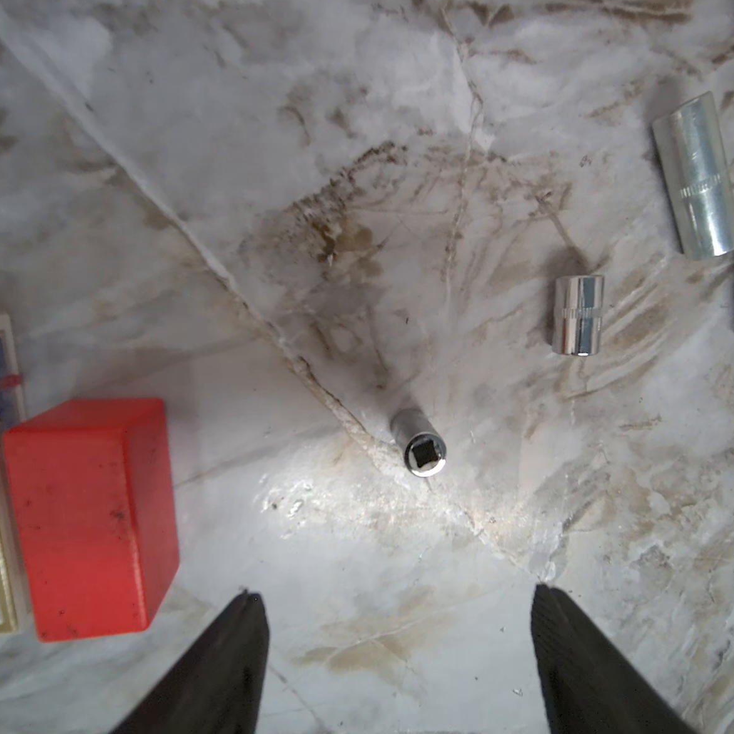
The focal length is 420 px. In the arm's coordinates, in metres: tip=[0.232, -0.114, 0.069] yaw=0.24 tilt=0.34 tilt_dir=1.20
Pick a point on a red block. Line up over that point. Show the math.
Red block: at (88, 456)
Spot straight below the gripper: (368, 489)
Offset right in the image ~ -0.074 m
Offset up in the image ~ 0.028 m
Image right, in the arm's axes = (cos(yaw), sin(yaw)) = (cos(0.24), sin(0.24)) = (0.971, 0.238)
Image up, in the arm's axes = (-sin(yaw), cos(yaw)) = (-0.238, 0.971)
Move = offset right * image right + offset up * image up = -0.074 * (0.971, 0.238) + 0.028 * (-0.238, 0.971) = (-0.079, 0.010) m
Goal = tip + move = (0.232, -0.114) + (-0.079, 0.010) = (0.153, -0.104) m
Distance to move = sqrt((-0.079)**2 + 0.010**2) = 0.080 m
Already lined up (within 0.02 m)? 0.080 >= 0.02, so no
